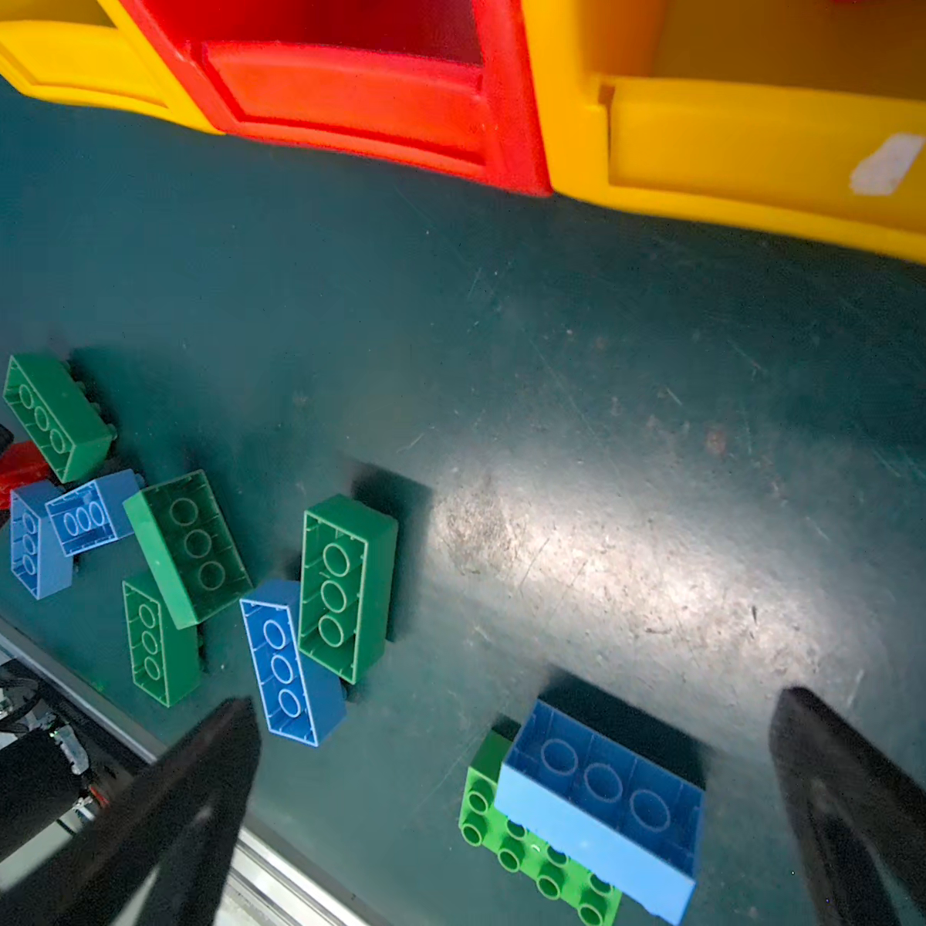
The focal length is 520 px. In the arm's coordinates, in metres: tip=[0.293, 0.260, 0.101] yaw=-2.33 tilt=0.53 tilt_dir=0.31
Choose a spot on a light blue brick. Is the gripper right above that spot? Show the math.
Light blue brick: at (608, 805)
Going straight down, the gripper lands at: (609, 540)
Offset right in the picture ≈ 0.009 m
Offset up in the picture ≈ -0.077 m
Picture right, in the arm's axes = (cos(yaw), sin(yaw)) = (cos(-2.33), sin(-2.33)) = (-0.688, -0.725)
Picture up, in the arm's axes = (-sin(yaw), cos(yaw)) = (0.725, -0.688)
Move = offset right × picture right + offset up × picture up = 0.009 × (-0.688, -0.725) + (-0.077) × (0.725, -0.688) = (-0.062, 0.046) m
Target = tip + move = (0.293, 0.260) + (-0.062, 0.046) = (0.231, 0.306) m
Length of the move = √((-0.062)² + 0.046²) = 0.077 m
Lined up (within 0.02 m)? 0.077 ≥ 0.02, so no
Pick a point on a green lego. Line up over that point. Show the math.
Green lego: at (350, 535)
Going straight down, the gripper lands at: (609, 540)
Offset right in the picture ≈ -0.090 m
Offset up in the picture ≈ -0.007 m
Picture right, in the arm's axes = (cos(yaw), sin(yaw)) = (cos(-2.33), sin(-2.33)) = (-0.688, -0.725)
Picture up, in the arm's axes = (-sin(yaw), cos(yaw)) = (0.725, -0.688)
Move = offset right × picture right + offset up × picture up = -0.090 × (-0.688, -0.725) + (-0.007) × (0.725, -0.688) = (0.057, 0.070) m
Target = tip + move = (0.293, 0.260) + (0.057, 0.070) = (0.350, 0.330) m
Length of the move = √(0.057² + 0.070²) = 0.090 m
Lined up already (within 0.02 m)? 0.090 ≥ 0.02, so no
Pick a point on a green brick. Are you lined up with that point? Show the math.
Green brick: at (186, 542)
Going straight down, the gripper lands at: (609, 540)
Offset right in the picture ≈ -0.202 m
Offset up in the picture ≈ -0.034 m
Picture right, in the arm's axes = (cos(yaw), sin(yaw)) = (cos(-2.33), sin(-2.33)) = (-0.688, -0.725)
Picture up, in the arm's axes = (-sin(yaw), cos(yaw)) = (0.725, -0.688)
Move = offset right × picture right + offset up × picture up = -0.202 × (-0.688, -0.725) + (-0.034) × (0.725, -0.688) = (0.114, 0.170) m
Target = tip + move = (0.293, 0.260) + (0.114, 0.170) = (0.407, 0.430) m
Length of the move = √(0.114² + 0.170²) = 0.205 m
Lined up (within 0.02 m)? 0.205 ≥ 0.02, so no
